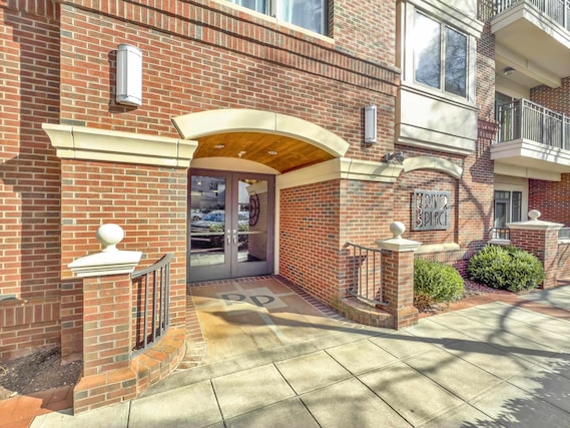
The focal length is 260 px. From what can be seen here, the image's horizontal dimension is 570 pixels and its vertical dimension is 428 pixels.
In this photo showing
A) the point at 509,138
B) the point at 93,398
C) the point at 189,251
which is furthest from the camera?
the point at 509,138

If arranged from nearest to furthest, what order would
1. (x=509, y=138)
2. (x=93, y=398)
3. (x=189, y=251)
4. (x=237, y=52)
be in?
(x=93, y=398)
(x=237, y=52)
(x=189, y=251)
(x=509, y=138)

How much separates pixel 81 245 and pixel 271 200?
4.11 meters

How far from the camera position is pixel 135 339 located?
2852mm

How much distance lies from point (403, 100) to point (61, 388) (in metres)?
6.68

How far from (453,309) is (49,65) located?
691cm

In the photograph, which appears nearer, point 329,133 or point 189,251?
point 329,133

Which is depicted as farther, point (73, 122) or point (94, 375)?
point (73, 122)

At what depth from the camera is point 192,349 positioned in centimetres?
309

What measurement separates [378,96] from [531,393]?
4423 mm

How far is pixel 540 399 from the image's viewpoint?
2.45 meters

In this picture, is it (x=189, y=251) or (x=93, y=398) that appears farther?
(x=189, y=251)

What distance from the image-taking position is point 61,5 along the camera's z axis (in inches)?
105

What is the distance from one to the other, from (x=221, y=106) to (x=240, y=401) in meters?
3.34

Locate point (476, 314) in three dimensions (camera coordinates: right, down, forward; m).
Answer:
(3.29, 1.73, 4.50)

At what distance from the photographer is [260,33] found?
364 centimetres

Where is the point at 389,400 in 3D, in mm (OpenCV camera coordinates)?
(957, 1717, 2396)

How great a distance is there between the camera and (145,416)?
212 cm

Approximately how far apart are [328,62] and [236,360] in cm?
444

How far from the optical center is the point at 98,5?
2.78 metres

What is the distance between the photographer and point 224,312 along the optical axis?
4150mm

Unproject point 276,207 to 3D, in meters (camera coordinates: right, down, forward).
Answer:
(-0.21, -0.15, 6.32)

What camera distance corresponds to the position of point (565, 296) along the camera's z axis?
5674 millimetres
